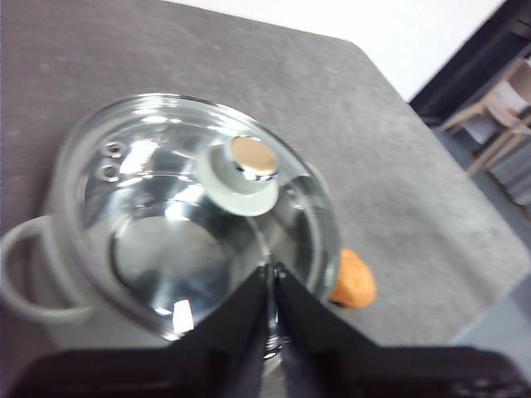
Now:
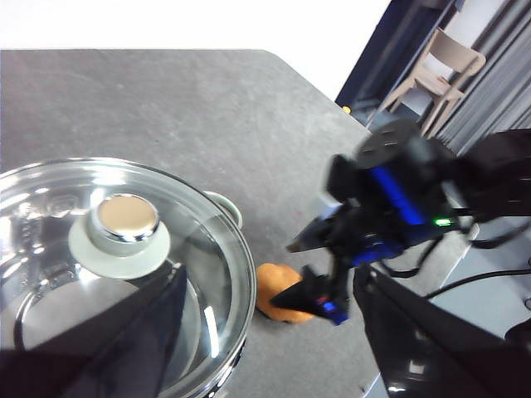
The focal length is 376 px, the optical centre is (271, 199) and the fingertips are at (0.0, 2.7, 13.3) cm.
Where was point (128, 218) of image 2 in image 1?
[254, 157]
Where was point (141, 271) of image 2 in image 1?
[247, 210]
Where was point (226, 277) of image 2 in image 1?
[304, 242]
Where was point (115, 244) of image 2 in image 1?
[237, 178]
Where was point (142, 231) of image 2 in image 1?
[262, 173]
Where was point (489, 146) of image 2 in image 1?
out of view
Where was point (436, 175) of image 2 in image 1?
out of view
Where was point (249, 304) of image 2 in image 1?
[329, 272]
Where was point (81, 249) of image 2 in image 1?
[204, 177]
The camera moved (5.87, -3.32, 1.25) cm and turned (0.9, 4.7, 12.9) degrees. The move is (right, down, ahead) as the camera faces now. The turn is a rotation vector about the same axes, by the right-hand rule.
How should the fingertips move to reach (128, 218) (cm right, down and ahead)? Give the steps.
Match in image 1: (254, 157)
Lens distortion: small
Corrected for the turn = (254, 157) rotated by (-0.9, -4.7, -12.9) degrees = (215, 171)
Shift in x = 215 - 128 = 87 px
Pixels from centre = 215 - 271 = -56 px
Depth = (focal length * move right - pixels from centre * move ahead) / shift = (376 * 5.87 - (-56) * 1.25) / 87 = (2207.12 - (-70)) / 87 = 2277.12 / 87 = 26.2 cm
Right of the camera = (x - centre x) * depth / focal length = (128 - 271) * 26.2 / 376 = -10.0 cm
Down from the camera = (y - centre y) * depth / focal length = (218 - 199) * 26.2 / 376 = 1.3 cm
Offset = (right, down, depth) - fingertips = (-10.0, 1.3, 26.2) - (0.0, 2.7, 13.3) = (-10.0, -1.4, 12.9) cm
If I closed now, would that point be between the fingertips? no
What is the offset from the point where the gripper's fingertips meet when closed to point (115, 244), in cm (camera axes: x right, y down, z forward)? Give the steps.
Match in image 1: (237, 178)
Lens distortion: small
Corrected for the turn = (237, 178) rotated by (-0.9, -4.7, -12.9) degrees = (203, 195)
Shift in x = 203 - 115 = 88 px
Pixels from centre = 203 - 271 = -68 px
Depth = (focal length * move right - pixels from centre * move ahead) / shift = (376 * 5.87 - (-68) * 1.25) / 88 = (2207.12 - (-85)) / 88 = 2292.12 / 88 = 26.0 cm
Right of the camera = (x - centre x) * depth / focal length = (115 - 271) * 26.0 / 376 = -10.8 cm
Down from the camera = (y - centre y) * depth / focal length = (244 - 199) * 26.0 / 376 = 3.1 cm
Offset = (right, down, depth) - fingertips = (-10.8, 3.1, 26.0) - (0.0, 2.7, 13.3) = (-10.8, 0.4, 12.7) cm
If I closed now, would that point be between the fingertips? no
